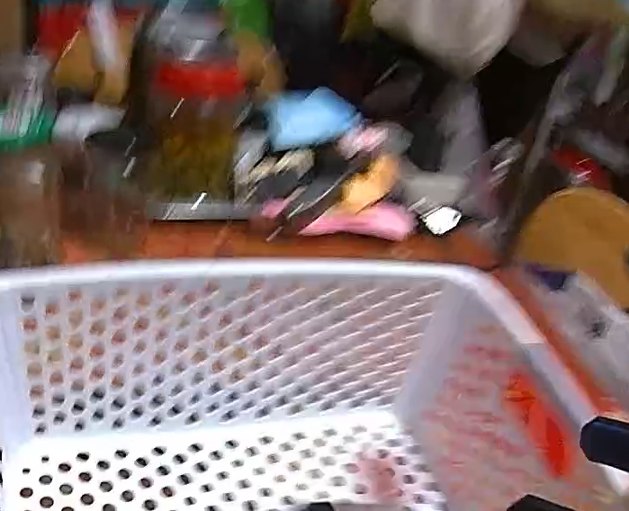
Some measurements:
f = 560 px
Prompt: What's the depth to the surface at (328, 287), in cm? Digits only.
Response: 31.4

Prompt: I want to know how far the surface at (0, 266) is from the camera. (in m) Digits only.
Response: 0.362

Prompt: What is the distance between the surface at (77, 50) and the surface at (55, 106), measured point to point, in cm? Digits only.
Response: 44.3

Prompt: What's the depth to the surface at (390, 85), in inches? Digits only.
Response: 39.1

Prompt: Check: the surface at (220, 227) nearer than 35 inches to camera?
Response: Yes.

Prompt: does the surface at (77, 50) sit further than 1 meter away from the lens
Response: No.

